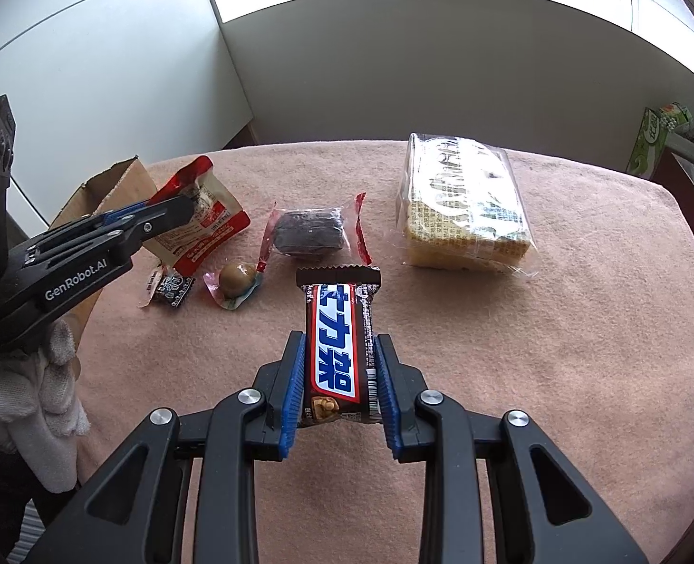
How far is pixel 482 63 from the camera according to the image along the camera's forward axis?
0.454 meters

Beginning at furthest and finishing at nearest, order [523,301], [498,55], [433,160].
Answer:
1. [498,55]
2. [433,160]
3. [523,301]

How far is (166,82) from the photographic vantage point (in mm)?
421

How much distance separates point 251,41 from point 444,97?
19.78 inches

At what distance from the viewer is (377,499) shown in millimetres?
112

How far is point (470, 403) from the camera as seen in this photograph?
0.434 ft

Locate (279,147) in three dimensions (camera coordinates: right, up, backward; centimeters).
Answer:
(-7.8, 15.7, -31.1)

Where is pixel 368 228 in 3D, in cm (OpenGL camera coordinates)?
(1.6, 3.9, -21.4)

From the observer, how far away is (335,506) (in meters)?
0.113

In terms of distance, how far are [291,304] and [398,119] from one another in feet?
2.083

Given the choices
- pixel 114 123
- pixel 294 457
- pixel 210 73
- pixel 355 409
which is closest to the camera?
pixel 355 409

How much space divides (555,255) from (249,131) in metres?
0.853

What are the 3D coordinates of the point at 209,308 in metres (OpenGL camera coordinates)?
(-0.100, -0.020, -0.196)

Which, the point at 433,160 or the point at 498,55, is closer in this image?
the point at 433,160

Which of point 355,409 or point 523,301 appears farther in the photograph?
point 523,301

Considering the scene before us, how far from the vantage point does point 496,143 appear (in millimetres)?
606

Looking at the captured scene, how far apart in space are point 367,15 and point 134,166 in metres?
0.557

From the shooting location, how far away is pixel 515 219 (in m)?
0.156

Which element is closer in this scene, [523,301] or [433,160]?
[523,301]

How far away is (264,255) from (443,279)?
0.121 meters

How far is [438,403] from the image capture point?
7.6 cm

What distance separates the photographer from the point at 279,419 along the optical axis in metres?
0.072

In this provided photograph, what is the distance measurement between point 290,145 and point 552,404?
0.342 metres
